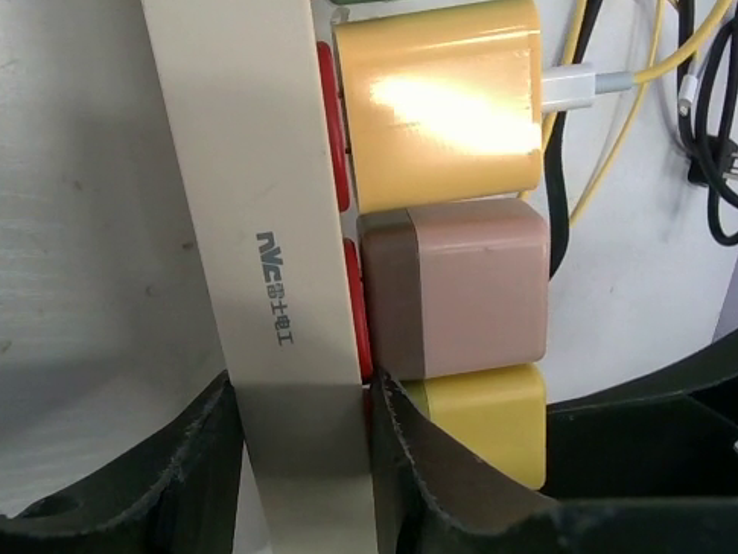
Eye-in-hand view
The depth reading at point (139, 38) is 13.5 cm.
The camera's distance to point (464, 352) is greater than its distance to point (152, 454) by 5.8 cm.
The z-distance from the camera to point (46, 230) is 13.1 cm.
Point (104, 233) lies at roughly 14.1 cm from the camera.
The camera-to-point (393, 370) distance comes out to 14.9 cm.
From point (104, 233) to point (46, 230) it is 1.3 cm.
